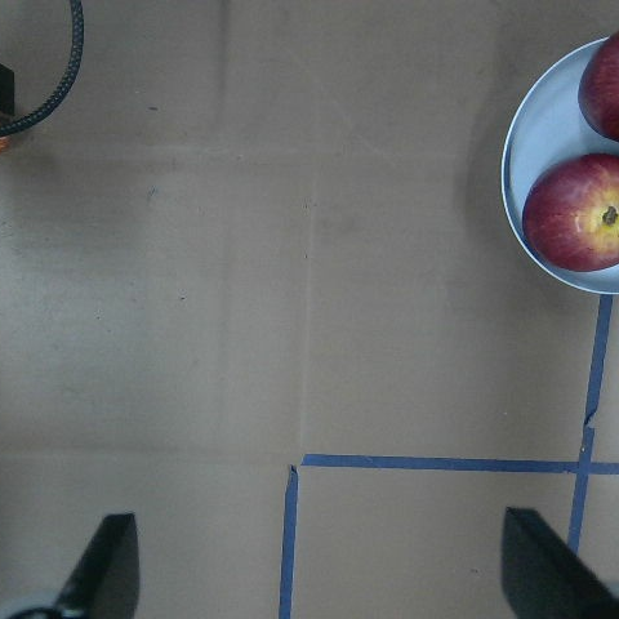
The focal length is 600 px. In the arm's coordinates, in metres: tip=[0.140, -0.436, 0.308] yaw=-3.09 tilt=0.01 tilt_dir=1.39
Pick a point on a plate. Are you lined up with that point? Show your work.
Plate: pixel (551, 132)
Spot straight below the gripper: (290, 341)
Offset right in the picture ≈ 0.195 m
Offset up in the picture ≈ 0.155 m
Picture right, in the arm's axes = (cos(yaw), sin(yaw)) = (cos(-3.09), sin(-3.09)) = (-0.999, -0.052)
Picture up, in the arm's axes = (-sin(yaw), cos(yaw)) = (0.052, -0.999)
Move = offset right * picture right + offset up * picture up = 0.195 * (-0.999, -0.052) + 0.155 * (0.052, -0.999) = (-0.187, -0.165) m
New position = tip + move = (0.140, -0.436) + (-0.187, -0.165) = (-0.047, -0.601) m
Distance to move = sqrt((-0.187)^2 + (-0.165)^2) = 0.249 m
Lined up (within 0.02 m)? 0.249 >= 0.02, so no
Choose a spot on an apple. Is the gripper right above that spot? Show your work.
Apple: pixel (588, 216)
Spot straight below the gripper: (290, 341)
Offset right in the picture ≈ 0.194 m
Offset up in the picture ≈ 0.091 m
Picture right, in the arm's axes = (cos(yaw), sin(yaw)) = (cos(-3.09), sin(-3.09)) = (-0.999, -0.052)
Picture up, in the arm's axes = (-sin(yaw), cos(yaw)) = (0.052, -0.999)
Move = offset right * picture right + offset up * picture up = 0.194 * (-0.999, -0.052) + 0.091 * (0.052, -0.999) = (-0.189, -0.101) m
New position = tip + move = (0.140, -0.436) + (-0.189, -0.101) = (-0.049, -0.537) m
Distance to move = sqrt((-0.189)^2 + (-0.101)^2) = 0.214 m
Lined up (within 0.02 m)? 0.214 >= 0.02, so no
